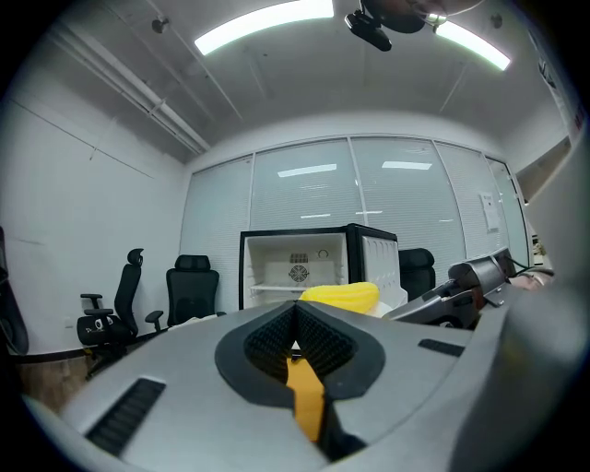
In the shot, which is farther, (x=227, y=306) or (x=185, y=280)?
(x=227, y=306)

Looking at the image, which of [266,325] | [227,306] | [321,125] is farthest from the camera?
[321,125]

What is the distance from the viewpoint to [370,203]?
111.3cm

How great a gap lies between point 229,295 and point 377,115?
104.65 inches

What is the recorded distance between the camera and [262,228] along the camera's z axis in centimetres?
127.9

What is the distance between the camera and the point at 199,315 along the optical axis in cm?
100.4

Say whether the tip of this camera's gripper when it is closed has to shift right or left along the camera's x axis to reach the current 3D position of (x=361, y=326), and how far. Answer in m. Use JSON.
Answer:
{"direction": "right", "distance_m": 0.029}

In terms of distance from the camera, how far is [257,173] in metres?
1.43

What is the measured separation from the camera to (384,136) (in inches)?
47.09

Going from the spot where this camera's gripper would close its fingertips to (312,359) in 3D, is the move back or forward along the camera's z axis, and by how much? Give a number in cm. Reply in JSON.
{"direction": "back", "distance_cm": 3.0}

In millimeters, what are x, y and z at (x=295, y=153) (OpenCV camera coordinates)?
(7, -881, 1389)

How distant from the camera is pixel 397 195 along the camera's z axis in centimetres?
106.8

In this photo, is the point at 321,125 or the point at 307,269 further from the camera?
the point at 321,125

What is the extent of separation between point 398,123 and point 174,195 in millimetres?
3086

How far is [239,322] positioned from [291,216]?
3.907ft

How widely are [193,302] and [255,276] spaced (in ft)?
3.25

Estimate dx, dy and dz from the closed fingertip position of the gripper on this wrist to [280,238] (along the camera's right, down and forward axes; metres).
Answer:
(-0.059, -0.039, 0.388)

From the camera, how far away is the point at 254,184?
4.604 feet

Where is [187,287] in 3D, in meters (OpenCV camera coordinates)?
(-0.982, 0.486, 1.045)

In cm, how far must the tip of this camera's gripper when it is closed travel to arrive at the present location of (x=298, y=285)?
56.0

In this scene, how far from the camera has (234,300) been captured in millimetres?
1185

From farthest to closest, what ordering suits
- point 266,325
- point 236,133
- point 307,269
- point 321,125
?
point 236,133 → point 321,125 → point 307,269 → point 266,325

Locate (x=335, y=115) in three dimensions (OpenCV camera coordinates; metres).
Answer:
(0.501, -1.480, 1.386)

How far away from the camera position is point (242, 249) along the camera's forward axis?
1.630 feet

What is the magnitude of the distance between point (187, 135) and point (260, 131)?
1048mm

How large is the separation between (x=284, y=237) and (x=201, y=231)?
55.61 inches

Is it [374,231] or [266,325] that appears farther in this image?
[374,231]
